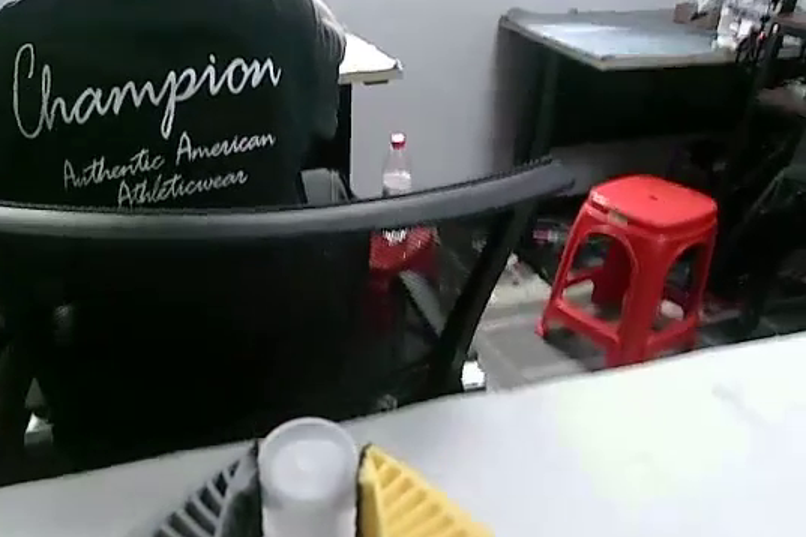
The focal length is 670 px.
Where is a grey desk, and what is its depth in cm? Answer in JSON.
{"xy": [598, 38], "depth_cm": 185.7}
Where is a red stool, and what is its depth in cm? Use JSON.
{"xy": [635, 263], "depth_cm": 162.4}
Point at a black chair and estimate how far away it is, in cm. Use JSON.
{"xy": [224, 225], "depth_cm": 45.7}
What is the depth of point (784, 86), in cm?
177.1
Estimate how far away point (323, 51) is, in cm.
87.7
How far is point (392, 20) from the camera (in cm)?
193.3
